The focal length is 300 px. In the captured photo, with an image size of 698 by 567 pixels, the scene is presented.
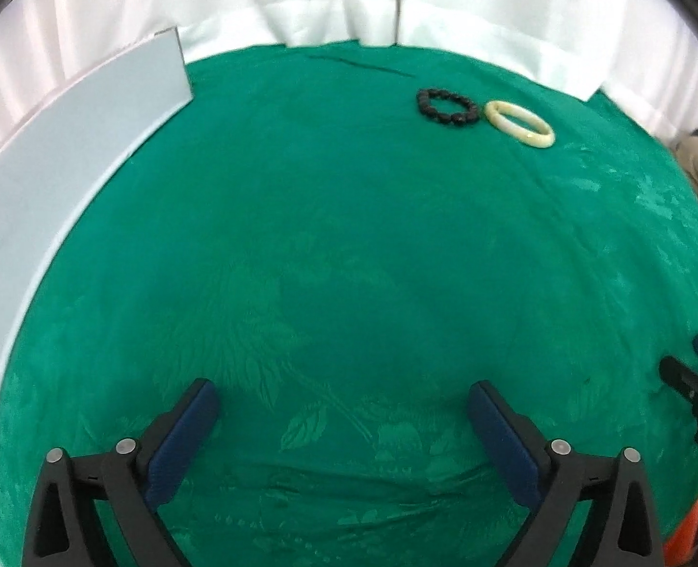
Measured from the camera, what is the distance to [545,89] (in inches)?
13.86

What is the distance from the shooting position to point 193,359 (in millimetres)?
110

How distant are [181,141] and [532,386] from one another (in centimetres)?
30.1

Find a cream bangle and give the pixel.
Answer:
(519,123)

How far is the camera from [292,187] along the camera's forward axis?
0.551 feet

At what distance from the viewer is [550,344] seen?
0.377ft

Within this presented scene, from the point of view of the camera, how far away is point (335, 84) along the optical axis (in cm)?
26.5

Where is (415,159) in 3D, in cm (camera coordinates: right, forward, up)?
(4.6, 18.7, 8.4)

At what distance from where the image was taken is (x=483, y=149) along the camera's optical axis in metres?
0.202

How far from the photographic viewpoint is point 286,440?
94 millimetres

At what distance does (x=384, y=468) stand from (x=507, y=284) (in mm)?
102

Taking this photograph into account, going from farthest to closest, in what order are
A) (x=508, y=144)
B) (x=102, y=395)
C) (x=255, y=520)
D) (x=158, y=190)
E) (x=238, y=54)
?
(x=238, y=54) → (x=508, y=144) → (x=158, y=190) → (x=102, y=395) → (x=255, y=520)

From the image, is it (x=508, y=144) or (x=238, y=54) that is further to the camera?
(x=238, y=54)

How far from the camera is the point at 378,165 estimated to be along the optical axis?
18.1 centimetres

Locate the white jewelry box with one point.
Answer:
(50, 182)

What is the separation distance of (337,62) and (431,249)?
32.9 centimetres

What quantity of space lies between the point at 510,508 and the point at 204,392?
124 mm

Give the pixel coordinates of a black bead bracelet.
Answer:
(449, 106)

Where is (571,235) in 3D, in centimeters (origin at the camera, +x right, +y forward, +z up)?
(14.8, 15.5, 3.3)
